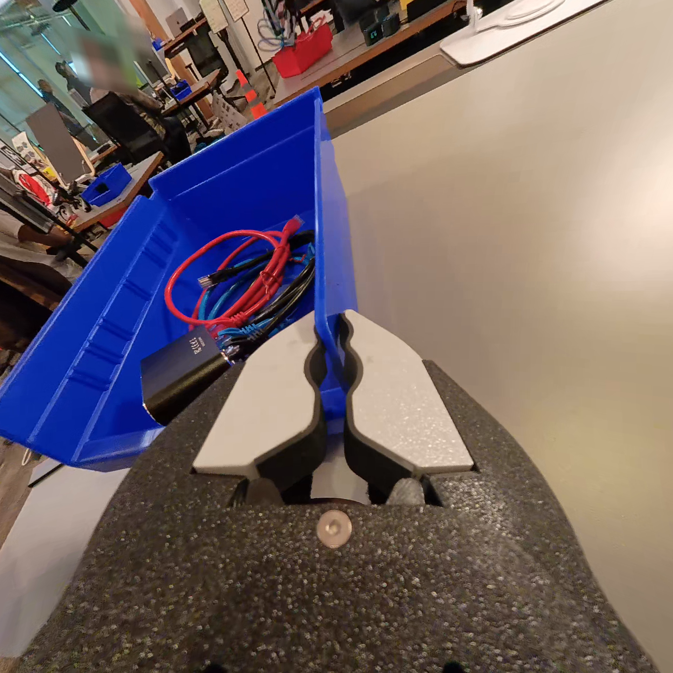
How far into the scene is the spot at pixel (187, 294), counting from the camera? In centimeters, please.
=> 31
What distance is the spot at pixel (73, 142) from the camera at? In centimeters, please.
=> 197
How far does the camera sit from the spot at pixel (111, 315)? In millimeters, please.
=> 237
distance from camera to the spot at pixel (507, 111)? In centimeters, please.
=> 30
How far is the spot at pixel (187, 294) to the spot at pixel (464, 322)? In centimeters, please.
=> 28
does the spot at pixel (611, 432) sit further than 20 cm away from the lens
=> no
